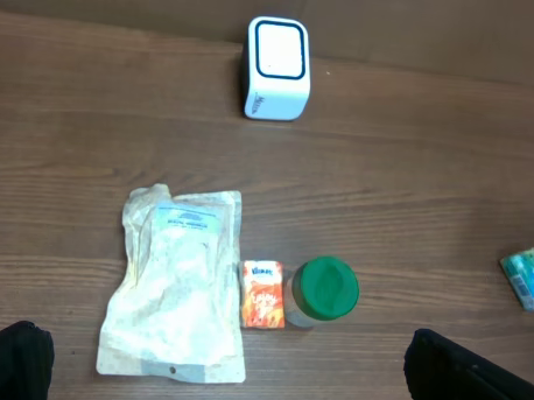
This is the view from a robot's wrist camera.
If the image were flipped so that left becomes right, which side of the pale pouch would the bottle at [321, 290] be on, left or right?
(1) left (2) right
1
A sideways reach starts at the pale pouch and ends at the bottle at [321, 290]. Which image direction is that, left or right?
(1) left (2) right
2
